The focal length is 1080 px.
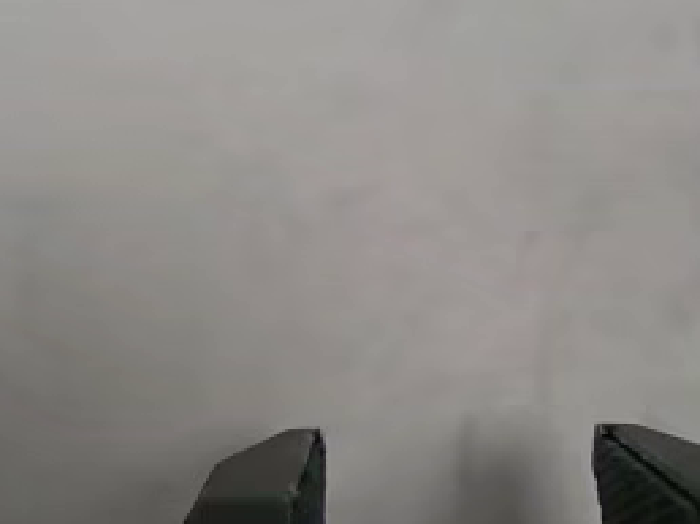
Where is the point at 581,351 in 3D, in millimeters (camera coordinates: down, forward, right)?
(11, 130, 28)

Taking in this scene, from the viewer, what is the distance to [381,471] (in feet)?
0.38

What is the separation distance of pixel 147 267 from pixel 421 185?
0.122 feet

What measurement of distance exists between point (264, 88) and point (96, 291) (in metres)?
0.04

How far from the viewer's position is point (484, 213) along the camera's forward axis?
0.14m

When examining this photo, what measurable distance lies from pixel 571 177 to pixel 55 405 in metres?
0.07

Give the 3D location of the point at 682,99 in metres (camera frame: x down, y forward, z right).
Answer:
(-0.023, 0.157, 0.048)

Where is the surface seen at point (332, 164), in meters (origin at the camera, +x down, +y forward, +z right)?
(-0.013, 0.142, -0.002)

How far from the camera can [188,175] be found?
13.8 centimetres

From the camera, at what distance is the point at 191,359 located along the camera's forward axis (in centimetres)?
12.4

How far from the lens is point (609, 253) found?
0.14 meters

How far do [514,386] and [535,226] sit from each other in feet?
0.08

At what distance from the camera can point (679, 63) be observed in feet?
0.53

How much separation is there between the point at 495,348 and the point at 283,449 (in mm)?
35

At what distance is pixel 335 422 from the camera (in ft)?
0.40

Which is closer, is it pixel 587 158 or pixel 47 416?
pixel 47 416

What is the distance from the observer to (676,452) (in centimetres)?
9.5

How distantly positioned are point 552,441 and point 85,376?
0.177 feet

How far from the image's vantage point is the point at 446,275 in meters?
0.13
